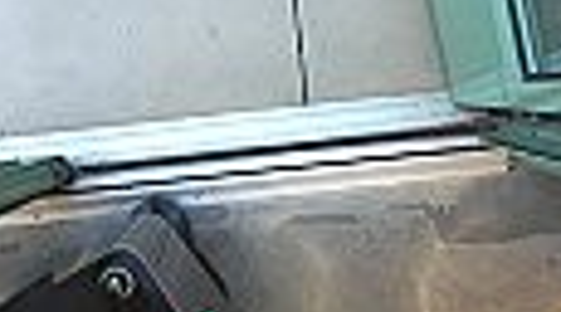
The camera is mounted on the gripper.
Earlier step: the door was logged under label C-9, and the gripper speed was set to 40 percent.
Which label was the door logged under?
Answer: The door was logged under label C-9.
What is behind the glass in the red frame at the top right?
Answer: The frame at the top right is green, not red, and what is behind its glass isn't clear.
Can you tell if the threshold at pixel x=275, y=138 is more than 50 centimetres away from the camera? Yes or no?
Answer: Yes
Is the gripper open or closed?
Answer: Can't tell from this view.
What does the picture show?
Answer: A blurry downward view of a pale door threshold with green-framed parts at either side, pale tiles beyond it, a brownish-grey floor on the near side and a dark gripper part at the bottom left.
